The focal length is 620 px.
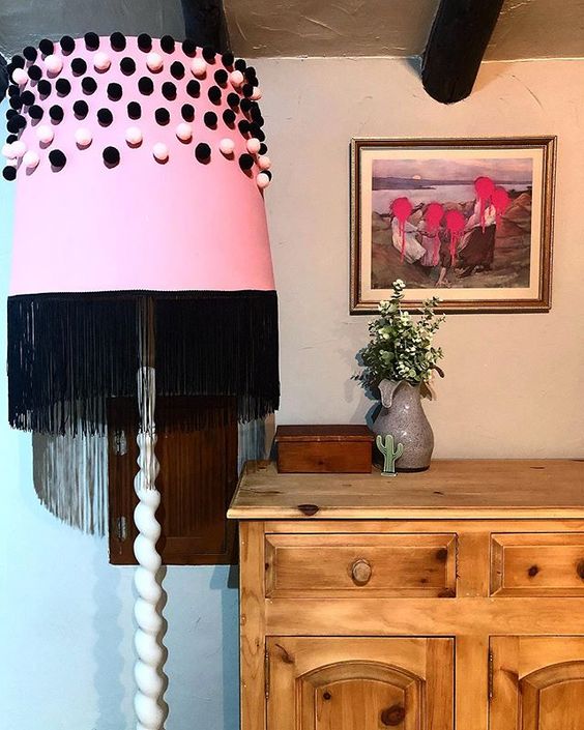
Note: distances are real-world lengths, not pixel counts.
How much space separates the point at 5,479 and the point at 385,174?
131 cm

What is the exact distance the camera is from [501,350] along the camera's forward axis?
5.36 ft

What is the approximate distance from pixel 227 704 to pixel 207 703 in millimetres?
54

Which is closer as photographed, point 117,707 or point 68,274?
point 68,274

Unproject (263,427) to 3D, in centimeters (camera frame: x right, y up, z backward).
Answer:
(-8, -16, -164)

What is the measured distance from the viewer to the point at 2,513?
1.69 m

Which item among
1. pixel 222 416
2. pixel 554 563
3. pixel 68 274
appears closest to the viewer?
pixel 68 274

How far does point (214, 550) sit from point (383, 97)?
1.27m

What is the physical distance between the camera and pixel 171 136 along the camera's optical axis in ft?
3.34

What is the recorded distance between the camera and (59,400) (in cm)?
117

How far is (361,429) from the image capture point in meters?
1.50

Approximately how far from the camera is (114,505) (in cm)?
164

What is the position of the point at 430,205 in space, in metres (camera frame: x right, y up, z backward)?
(0.36, 0.41, -1.60)

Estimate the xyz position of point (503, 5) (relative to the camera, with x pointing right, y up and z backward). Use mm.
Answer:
(462, 785, -1350)

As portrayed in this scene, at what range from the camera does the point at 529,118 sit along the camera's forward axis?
160cm

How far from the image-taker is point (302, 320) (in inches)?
64.4

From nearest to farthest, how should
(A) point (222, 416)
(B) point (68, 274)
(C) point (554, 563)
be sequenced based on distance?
(B) point (68, 274), (C) point (554, 563), (A) point (222, 416)

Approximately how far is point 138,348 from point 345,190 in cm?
71

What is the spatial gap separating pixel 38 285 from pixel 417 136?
1.05 metres

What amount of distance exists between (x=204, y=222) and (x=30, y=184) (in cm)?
30

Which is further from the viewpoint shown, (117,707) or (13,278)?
(117,707)

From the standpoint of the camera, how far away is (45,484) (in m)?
1.66
